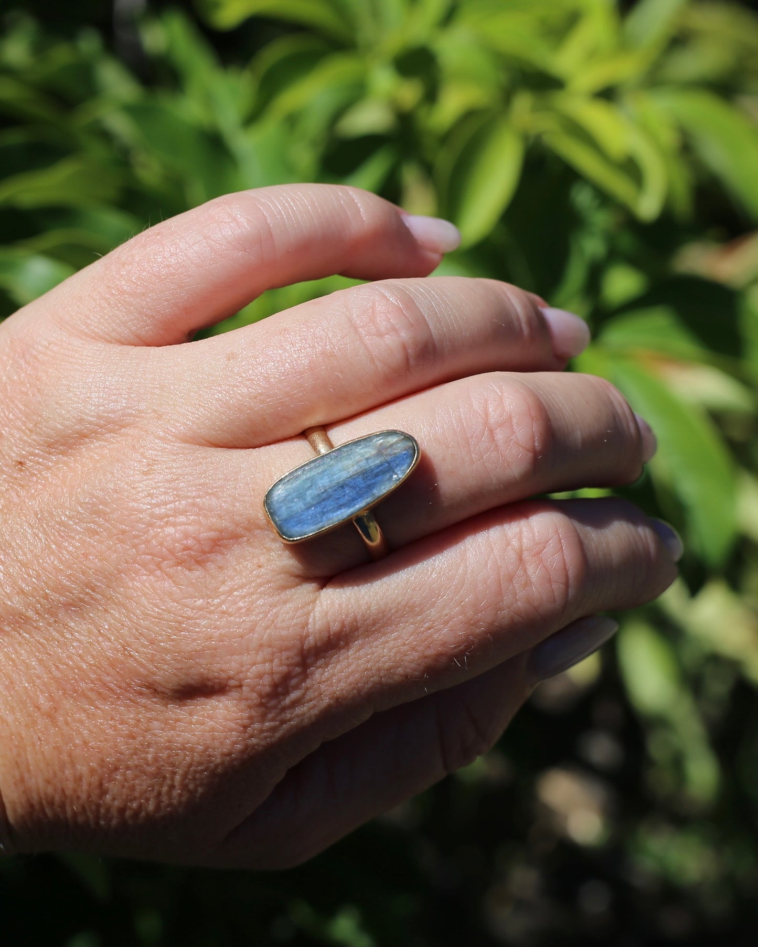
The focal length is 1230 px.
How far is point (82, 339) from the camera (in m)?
0.186
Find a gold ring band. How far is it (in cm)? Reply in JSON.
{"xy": [362, 518], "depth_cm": 17.3}
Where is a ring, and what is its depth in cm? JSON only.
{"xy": [341, 486], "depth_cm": 17.0}
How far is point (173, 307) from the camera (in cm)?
18.4
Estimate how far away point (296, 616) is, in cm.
17.6
